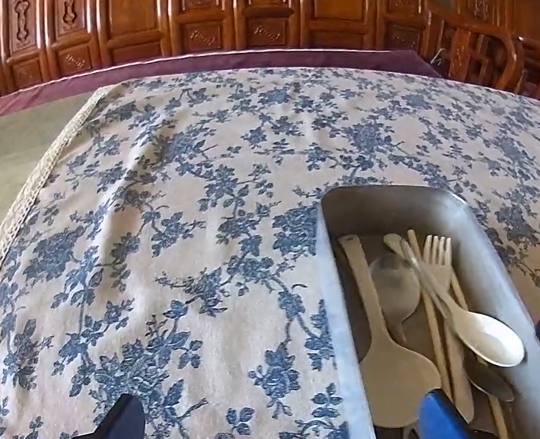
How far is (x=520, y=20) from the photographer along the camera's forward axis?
113.4cm

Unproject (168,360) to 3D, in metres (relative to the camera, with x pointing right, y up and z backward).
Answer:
(-0.069, -0.092, -0.231)

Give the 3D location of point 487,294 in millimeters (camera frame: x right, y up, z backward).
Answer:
(158, -48, -235)

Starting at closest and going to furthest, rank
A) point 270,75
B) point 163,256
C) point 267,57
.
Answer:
point 163,256 → point 270,75 → point 267,57

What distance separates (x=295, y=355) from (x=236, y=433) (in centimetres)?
6.6

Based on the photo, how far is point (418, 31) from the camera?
1.197 m

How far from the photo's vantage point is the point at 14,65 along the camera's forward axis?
116.1 centimetres

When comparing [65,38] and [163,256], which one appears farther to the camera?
[65,38]

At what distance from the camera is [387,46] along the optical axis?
123.4cm

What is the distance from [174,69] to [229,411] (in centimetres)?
108.2

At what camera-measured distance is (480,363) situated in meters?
0.211

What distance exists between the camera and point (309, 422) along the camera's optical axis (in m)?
0.197

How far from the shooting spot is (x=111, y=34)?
1169 millimetres

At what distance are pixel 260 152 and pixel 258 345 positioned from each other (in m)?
0.247

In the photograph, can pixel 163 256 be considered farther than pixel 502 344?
Yes

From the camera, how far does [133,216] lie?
34.8 cm

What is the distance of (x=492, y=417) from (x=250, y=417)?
16.1 centimetres

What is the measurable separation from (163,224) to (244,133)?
0.182m

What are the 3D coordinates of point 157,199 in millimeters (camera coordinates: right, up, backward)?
(-112, 22, -366)

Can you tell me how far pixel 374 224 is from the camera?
1.001 feet

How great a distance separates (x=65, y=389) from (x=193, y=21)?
4.167ft

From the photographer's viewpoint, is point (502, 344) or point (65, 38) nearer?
point (502, 344)

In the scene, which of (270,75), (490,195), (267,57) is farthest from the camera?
(267,57)
